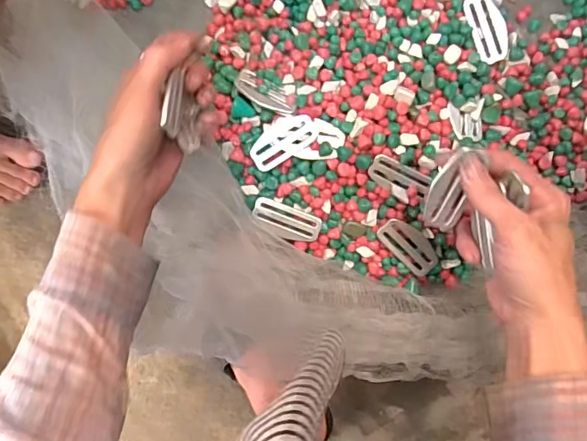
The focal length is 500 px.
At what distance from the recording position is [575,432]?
0.899ft

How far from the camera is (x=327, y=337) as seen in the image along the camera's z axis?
1.113ft

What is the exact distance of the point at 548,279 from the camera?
0.288m

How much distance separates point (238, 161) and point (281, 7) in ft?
0.465

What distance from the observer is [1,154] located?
591 millimetres

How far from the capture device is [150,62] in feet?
1.037

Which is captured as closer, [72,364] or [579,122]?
[72,364]

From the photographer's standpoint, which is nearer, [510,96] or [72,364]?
[72,364]

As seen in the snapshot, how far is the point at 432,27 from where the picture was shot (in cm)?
42.9

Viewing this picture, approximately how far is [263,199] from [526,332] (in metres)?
0.225

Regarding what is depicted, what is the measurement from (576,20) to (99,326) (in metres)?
0.457

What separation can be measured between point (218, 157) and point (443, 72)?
206 mm

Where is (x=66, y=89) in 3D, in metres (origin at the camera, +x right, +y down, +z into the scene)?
(-0.182, -0.105, 0.399)

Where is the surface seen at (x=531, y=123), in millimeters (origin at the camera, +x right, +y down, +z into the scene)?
(208, -85, 432)

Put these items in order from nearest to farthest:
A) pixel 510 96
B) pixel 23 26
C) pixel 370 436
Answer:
pixel 23 26
pixel 510 96
pixel 370 436

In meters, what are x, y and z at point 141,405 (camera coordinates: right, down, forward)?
(-0.198, 0.240, 0.644)

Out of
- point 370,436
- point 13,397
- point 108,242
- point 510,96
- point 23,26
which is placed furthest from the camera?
point 370,436

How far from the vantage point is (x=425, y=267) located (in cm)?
43.4

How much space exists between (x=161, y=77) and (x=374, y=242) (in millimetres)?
218

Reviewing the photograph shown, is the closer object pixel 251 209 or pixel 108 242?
pixel 108 242

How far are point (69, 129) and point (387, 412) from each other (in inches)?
15.03

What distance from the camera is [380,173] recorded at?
42.5cm

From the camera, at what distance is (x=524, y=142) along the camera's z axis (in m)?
0.433
